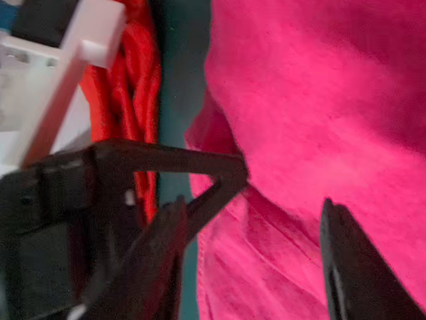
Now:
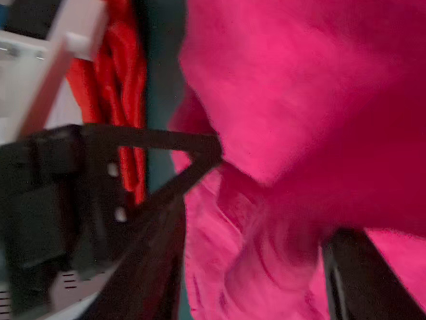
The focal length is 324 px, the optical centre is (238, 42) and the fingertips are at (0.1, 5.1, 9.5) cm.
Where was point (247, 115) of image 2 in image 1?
[278, 138]
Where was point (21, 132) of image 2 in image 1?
[30, 149]
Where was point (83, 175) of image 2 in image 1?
[97, 206]
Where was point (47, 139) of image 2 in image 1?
[58, 169]
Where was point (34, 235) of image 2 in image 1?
[40, 285]
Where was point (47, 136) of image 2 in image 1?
[58, 166]
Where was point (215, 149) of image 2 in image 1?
[241, 173]
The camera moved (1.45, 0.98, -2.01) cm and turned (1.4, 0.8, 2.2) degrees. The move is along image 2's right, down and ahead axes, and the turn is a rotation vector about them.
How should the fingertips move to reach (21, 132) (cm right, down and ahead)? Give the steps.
Match in image 1: (30, 149)
Lens distortion: small
Corrected for the turn = (30, 149) rotated by (-1.4, -0.8, -2.2) degrees = (26, 167)
Parallax in y = 167 - 132 = 35 px
Pixels from centre = 167 - 42 = 125 px
Depth = (focal length * move down - pixels from centre * move ahead) / parallax = (324 * 0.98 - 125 * (-2.01)) / 35 = (317.52 - (-251.25)) / 35 = 568.77 / 35 = 16.3 cm
Right of the camera: about -10.9 cm
Down from the camera: about 4.2 cm
From the fingertips = (right, down, depth) - fingertips = (-10.9, 4.2, 16.3) - (0.1, 5.1, 9.5) = (-11.0, -0.9, 6.8) cm
Between the fingers? no
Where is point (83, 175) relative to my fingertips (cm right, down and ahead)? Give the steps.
Match in image 1: (97, 206)
Lens distortion: small
Corrected for the turn = (97, 206) rotated by (-1.4, -0.8, -2.2) degrees = (96, 223)
Parallax in y = 223 - 175 = 48 px
Pixels from centre = 223 - 42 = 181 px
Depth = (focal length * move down - pixels from centre * move ahead) / parallax = (324 * 0.98 - 181 * (-2.01)) / 48 = (317.52 - (-363.81)) / 48 = 681.33 / 48 = 14.2 cm
Right of the camera: about -6.8 cm
Down from the camera: about 5.4 cm
From the fingertips = (right, down, depth) - fingertips = (-6.8, 5.4, 14.2) - (0.1, 5.1, 9.5) = (-6.9, 0.3, 4.7) cm
Between the fingers? no
